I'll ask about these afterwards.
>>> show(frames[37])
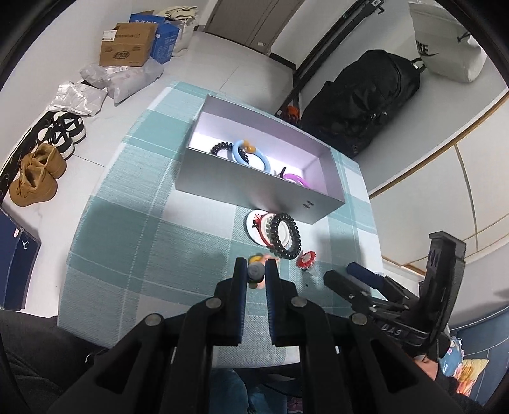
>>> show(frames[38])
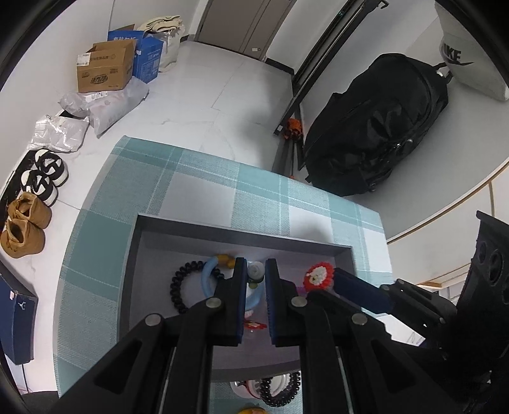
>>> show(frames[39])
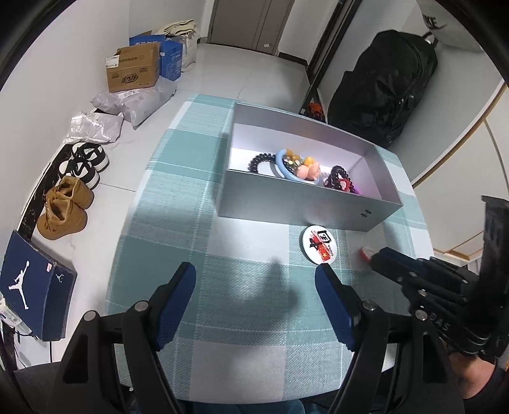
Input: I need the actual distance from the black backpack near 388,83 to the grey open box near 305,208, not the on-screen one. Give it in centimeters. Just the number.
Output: 44.1
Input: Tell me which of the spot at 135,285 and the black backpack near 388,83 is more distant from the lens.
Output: black backpack near 388,83
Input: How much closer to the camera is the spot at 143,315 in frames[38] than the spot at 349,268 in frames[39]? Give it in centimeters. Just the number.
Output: 5.7
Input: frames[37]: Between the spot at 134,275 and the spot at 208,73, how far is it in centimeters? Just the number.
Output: 139.6
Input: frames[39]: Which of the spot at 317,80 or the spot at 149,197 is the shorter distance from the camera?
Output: spot at 149,197
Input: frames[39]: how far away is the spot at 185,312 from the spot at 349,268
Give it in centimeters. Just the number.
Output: 16.2
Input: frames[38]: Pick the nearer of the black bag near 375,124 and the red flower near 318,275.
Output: red flower
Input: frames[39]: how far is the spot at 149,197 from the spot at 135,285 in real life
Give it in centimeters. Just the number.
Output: 8.3
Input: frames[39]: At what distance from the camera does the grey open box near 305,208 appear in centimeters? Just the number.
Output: 16.6
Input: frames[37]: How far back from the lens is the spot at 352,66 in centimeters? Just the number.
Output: 42.0
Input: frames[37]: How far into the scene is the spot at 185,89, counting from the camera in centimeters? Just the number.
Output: 26.5
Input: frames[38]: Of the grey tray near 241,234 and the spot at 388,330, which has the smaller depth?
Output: grey tray near 241,234
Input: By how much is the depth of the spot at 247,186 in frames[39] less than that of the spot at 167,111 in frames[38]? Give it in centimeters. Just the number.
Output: 67.4
